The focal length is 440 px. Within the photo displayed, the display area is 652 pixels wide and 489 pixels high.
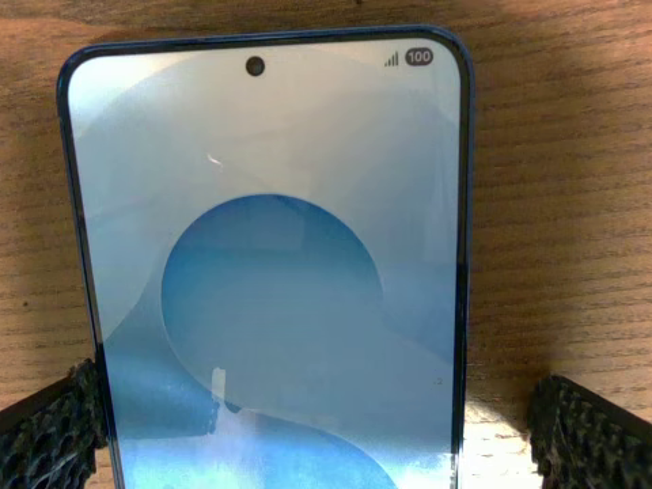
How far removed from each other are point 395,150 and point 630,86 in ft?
0.154

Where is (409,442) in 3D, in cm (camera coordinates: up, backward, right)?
(-4.2, -9.3, 1.8)

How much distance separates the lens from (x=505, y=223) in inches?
3.51

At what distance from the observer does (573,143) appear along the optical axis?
0.281 ft

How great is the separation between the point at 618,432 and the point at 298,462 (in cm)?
6.0

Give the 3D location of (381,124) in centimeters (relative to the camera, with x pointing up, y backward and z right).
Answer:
(2.2, -7.9, 1.0)

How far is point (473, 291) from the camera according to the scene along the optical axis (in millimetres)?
92

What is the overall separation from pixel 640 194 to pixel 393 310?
0.054 m

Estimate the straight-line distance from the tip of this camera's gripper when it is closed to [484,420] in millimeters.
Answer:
37

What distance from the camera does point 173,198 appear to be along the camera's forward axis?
0.084 m

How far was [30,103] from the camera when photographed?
0.088 m

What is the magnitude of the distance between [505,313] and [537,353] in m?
0.012

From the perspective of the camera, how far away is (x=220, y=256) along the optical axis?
8.5 cm

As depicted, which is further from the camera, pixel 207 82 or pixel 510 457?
pixel 510 457

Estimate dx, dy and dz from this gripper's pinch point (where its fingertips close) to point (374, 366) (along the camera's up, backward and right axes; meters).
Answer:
(0.009, 0.006, 0.011)

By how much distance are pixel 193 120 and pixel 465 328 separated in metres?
0.066

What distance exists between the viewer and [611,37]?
3.21 inches

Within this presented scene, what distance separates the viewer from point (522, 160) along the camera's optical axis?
0.284ft

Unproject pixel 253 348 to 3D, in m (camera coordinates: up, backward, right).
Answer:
(-0.021, -0.089, -0.015)

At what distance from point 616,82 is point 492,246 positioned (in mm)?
38

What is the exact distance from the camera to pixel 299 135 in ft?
0.262

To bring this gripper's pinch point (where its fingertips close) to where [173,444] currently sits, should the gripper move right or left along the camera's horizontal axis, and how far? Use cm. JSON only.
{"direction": "left", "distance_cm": 3.2}
